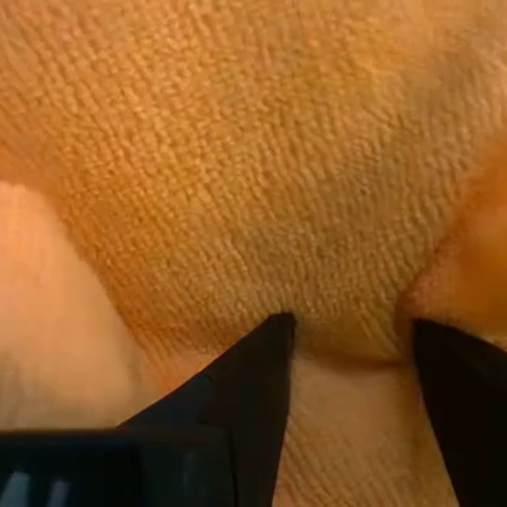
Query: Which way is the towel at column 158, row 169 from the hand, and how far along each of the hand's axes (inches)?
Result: Left: 1.6 inches, up: 1.6 inches, back: 0.3 inches
